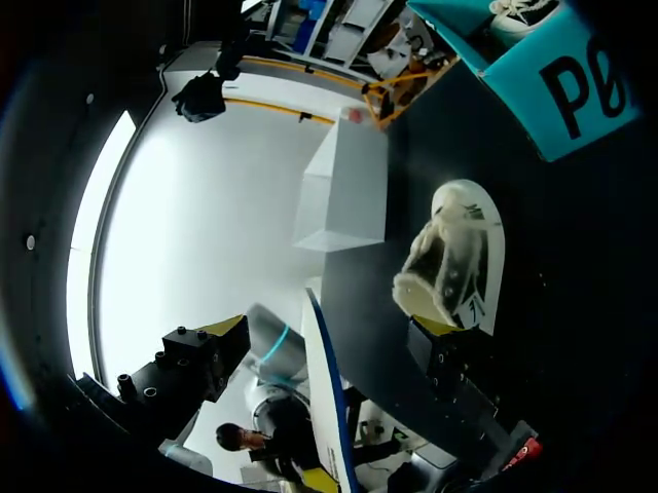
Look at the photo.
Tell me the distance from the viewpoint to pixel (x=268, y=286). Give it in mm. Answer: About 1628 millimeters.
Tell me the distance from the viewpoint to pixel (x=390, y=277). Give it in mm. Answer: About 433 millimeters.
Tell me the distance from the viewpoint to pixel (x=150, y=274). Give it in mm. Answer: About 1312 millimeters.
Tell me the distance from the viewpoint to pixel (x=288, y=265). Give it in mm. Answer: About 1703 millimeters.
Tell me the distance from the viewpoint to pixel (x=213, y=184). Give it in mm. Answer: About 1588 millimeters.
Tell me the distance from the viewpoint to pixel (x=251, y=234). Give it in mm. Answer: About 1643 millimeters.
